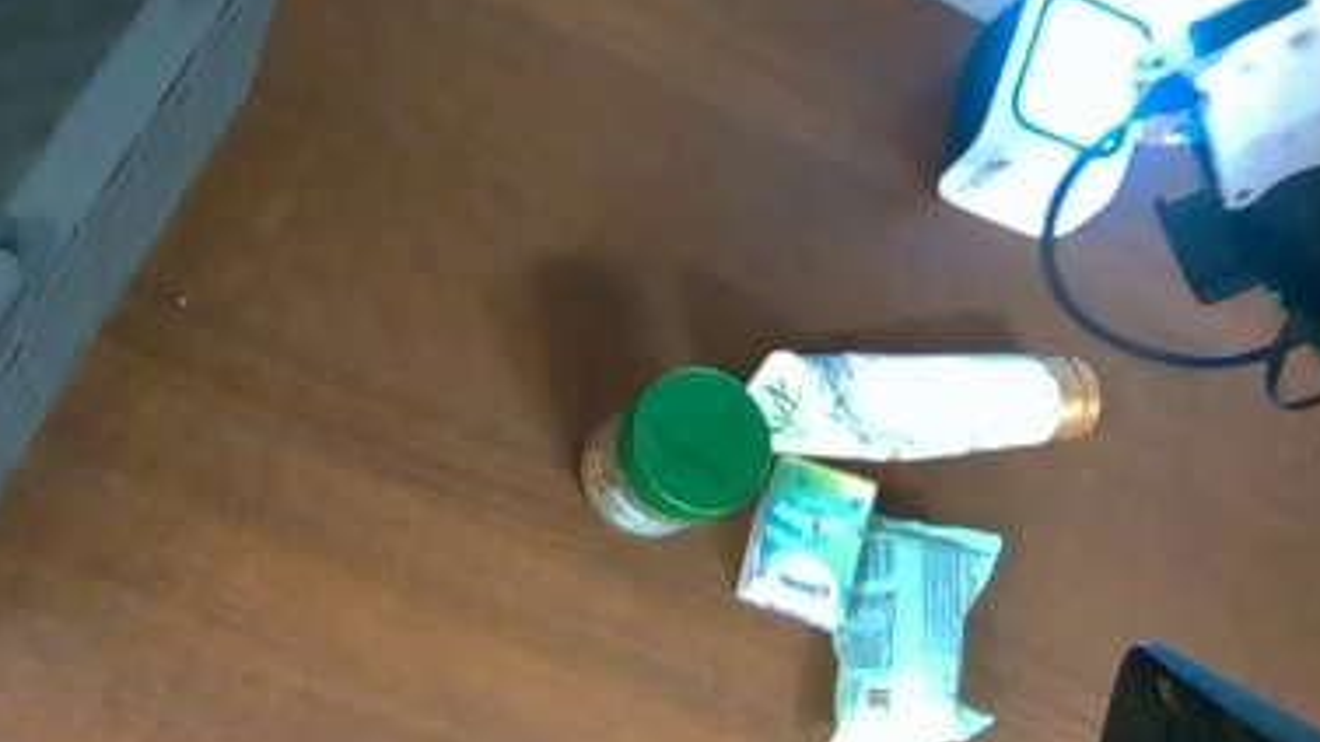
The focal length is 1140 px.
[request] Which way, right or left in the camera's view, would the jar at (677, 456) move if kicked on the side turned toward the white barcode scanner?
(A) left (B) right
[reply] (A) left
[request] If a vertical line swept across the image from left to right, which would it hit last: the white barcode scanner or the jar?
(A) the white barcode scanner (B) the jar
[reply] (A) the white barcode scanner
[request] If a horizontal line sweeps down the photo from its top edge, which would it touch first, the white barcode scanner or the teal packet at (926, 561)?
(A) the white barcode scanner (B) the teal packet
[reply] (A) the white barcode scanner
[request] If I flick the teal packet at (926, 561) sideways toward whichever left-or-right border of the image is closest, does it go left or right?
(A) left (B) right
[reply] (B) right
